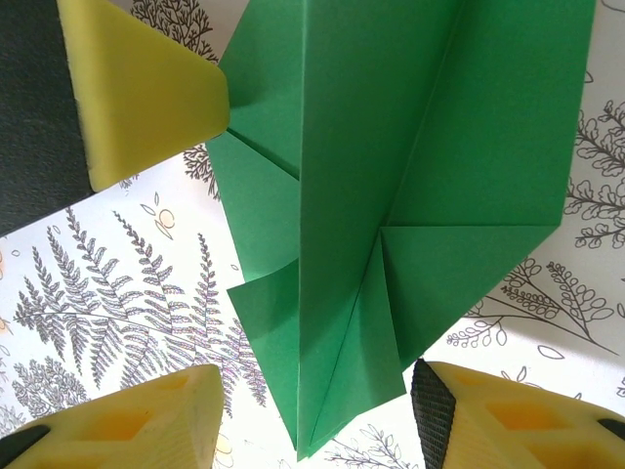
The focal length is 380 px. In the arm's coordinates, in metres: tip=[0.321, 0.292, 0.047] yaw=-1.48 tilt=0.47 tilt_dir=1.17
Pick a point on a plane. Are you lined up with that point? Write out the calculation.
Plane: at (391, 195)
Where the gripper would land: (343, 347)
Error right in the picture ~ 0.011 m
Error up in the picture ~ 0.043 m
Picture right, in the arm's axes = (cos(yaw), sin(yaw)) = (cos(-1.48), sin(-1.48)) = (0.091, -0.996)
Picture up, in the arm's axes = (-sin(yaw), cos(yaw)) = (0.996, 0.091)
Move = error right * picture right + error up * picture up = 0.011 * (0.091, -0.996) + 0.043 * (0.996, 0.091) = (0.044, -0.007) m
Target = tip + move = (0.321, 0.292) + (0.044, -0.007) = (0.365, 0.285) m
Length of the move = sqrt(0.044**2 + (-0.007)**2) = 0.045 m
Lined up (within 0.02 m)? 0.045 >= 0.02, so no
